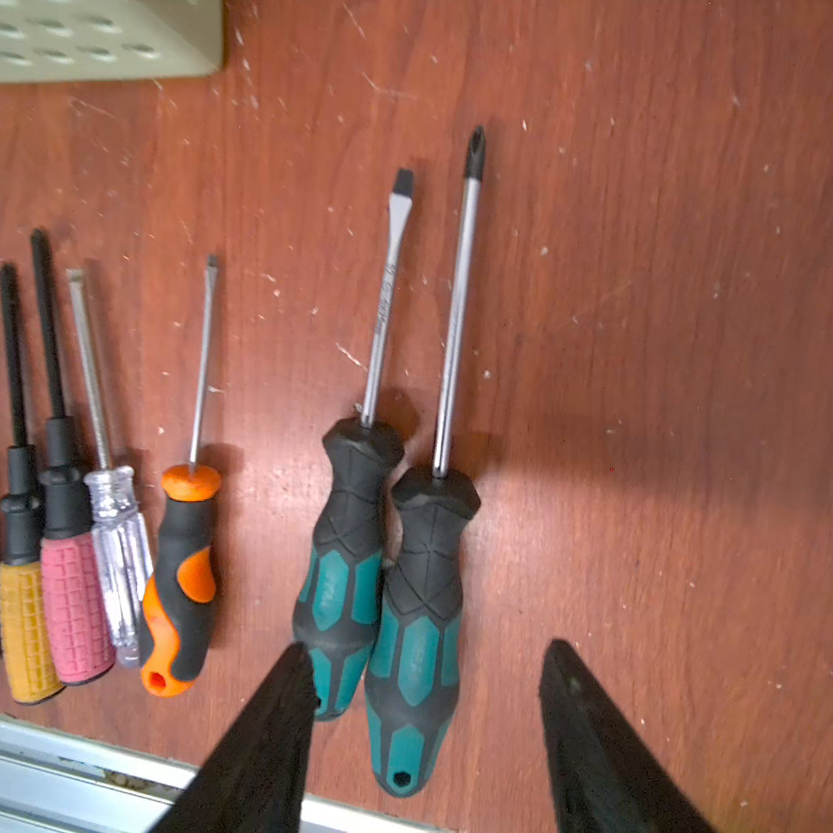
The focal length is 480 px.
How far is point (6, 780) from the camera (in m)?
0.225
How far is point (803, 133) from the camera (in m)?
0.141
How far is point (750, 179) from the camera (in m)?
0.144
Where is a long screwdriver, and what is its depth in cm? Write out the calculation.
Pixel: (338, 594)
Opposite edges: (321, 720), (401, 169)
Apparent size = √((401 − 321)² + (720 − 169)²) = 557 px
Actual size ≈ 17.1 cm
Distance = focal length × actual size ÷ apparent size = 480 × 17.1 ÷ 557 = 14.7 cm
